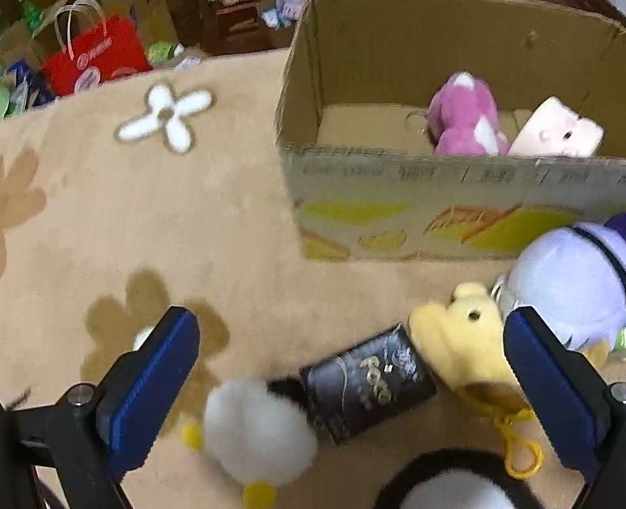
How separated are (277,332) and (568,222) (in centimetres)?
18.7

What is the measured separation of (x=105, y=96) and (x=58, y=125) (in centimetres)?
6.2

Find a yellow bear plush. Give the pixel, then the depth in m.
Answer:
(458, 339), 0.191 m

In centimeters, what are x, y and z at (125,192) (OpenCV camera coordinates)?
(-15.6, -4.6, 29.5)

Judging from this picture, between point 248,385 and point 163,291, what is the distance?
0.105m

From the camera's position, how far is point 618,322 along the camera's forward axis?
0.135m

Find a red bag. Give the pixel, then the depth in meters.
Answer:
(93, 52), 0.688 meters

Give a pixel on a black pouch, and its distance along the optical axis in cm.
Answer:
[366, 381], 20.3 cm

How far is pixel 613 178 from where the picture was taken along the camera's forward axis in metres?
0.151

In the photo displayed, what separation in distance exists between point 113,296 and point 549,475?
313 millimetres

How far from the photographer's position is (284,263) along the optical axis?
0.844 feet

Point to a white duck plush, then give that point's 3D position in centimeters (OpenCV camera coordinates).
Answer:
(256, 429), at (-2.8, 8.3, 17.3)

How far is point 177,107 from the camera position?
327 mm

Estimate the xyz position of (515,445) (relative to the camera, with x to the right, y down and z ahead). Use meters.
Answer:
(0.115, 0.118, 0.191)

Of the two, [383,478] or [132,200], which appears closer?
[383,478]

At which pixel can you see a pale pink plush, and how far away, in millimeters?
(557,137), 214 millimeters

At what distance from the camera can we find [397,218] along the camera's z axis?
7.94 inches

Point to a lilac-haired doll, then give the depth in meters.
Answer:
(581, 276), 0.143 meters

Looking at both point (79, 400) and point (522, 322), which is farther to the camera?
point (522, 322)

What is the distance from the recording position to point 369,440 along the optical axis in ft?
0.679

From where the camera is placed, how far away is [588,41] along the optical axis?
21.3 cm

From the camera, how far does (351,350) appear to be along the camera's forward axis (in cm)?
21.1

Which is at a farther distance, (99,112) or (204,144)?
(99,112)
